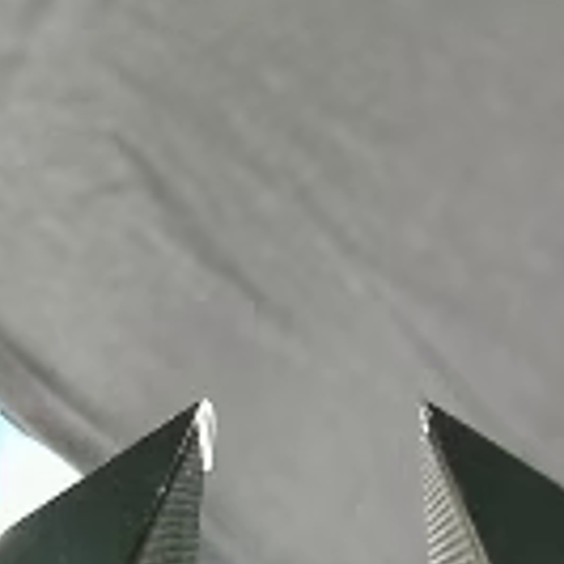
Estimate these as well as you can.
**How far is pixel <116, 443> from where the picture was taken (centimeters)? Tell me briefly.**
The depth of pixel <116, 443> is 41.8 cm.

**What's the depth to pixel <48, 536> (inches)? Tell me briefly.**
The distance from the camera to pixel <48, 536> is 4.5 in.

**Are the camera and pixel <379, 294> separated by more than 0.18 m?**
Yes

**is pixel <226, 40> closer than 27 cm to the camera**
No

